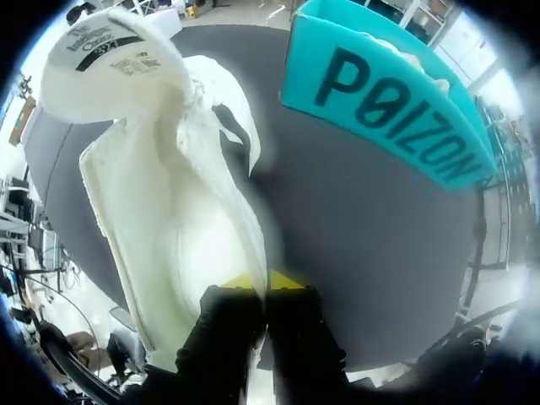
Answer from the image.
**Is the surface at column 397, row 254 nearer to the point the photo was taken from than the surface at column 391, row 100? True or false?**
False.

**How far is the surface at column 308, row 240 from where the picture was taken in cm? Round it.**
It's 21 cm away.

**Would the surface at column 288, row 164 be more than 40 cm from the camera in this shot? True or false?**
False.

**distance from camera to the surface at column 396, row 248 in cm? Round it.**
Somewhere near 21 cm.

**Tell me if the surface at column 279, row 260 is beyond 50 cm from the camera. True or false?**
False.

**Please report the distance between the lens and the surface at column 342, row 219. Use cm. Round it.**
About 22 cm.

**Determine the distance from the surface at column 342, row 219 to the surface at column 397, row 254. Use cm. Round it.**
12 cm

